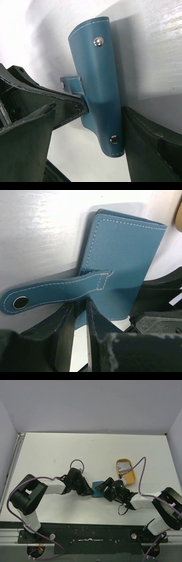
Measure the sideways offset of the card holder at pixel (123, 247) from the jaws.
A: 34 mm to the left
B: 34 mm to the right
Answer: B
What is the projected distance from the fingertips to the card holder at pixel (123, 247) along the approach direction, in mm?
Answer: 19 mm
